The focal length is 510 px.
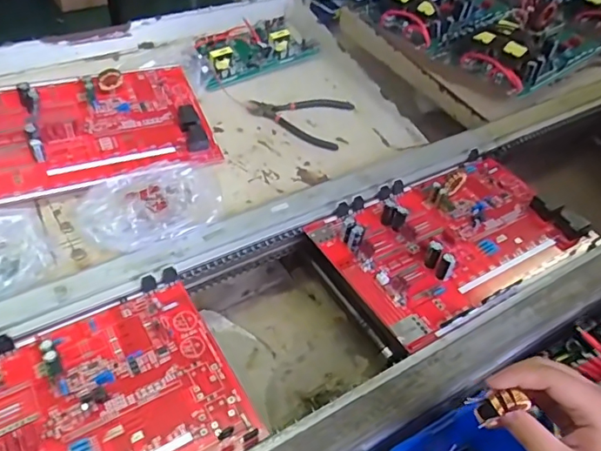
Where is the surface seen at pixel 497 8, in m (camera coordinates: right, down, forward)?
(0.404, -0.445, 1.067)

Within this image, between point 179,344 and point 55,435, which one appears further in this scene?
point 179,344

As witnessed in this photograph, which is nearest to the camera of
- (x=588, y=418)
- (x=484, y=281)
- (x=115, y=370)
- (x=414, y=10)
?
(x=588, y=418)

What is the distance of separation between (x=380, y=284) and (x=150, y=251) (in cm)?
26.0

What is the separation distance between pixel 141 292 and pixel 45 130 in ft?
0.925

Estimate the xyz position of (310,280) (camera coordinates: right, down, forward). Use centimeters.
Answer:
(1.4, 7.6, 70.6)

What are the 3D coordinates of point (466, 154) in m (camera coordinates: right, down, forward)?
(0.243, -0.104, 0.761)

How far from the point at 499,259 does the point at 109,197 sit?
468mm

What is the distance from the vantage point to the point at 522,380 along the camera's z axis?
1.117 feet

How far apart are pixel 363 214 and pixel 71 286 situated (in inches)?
13.92

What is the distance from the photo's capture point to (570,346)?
0.565 metres

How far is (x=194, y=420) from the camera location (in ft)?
1.470

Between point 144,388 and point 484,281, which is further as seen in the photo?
point 484,281

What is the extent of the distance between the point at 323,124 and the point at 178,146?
22.9 cm

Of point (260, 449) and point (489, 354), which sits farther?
point (489, 354)

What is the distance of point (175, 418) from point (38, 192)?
0.336m

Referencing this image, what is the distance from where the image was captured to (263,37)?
0.868 meters

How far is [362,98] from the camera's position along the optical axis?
2.795 feet

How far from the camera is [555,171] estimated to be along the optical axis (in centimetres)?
113.5

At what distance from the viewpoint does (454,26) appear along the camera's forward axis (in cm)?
98.4

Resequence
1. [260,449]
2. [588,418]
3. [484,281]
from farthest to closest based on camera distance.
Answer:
[484,281] > [260,449] > [588,418]

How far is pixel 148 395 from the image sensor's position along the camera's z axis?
0.460m

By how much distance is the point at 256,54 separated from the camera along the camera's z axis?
85.6 cm
